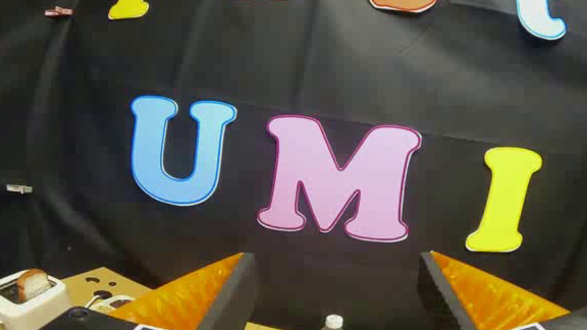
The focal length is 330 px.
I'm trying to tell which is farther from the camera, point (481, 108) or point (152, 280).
Of point (481, 108) and point (152, 280), the more distant from the viewpoint is point (152, 280).

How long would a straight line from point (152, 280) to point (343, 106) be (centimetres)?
From point (152, 280) to point (343, 106) it is 81.6 cm.

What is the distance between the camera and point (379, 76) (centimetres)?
The range from the camera to point (379, 76) is 71.8 cm.

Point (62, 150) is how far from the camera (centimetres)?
From the look of it, point (62, 150) is 95.8 cm from the camera.

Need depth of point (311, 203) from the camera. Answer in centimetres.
Point (311, 203) appears at a camera distance of 76.2 cm.

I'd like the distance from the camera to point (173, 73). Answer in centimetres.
In camera coordinates, point (173, 73) has a depth of 83.8 cm.

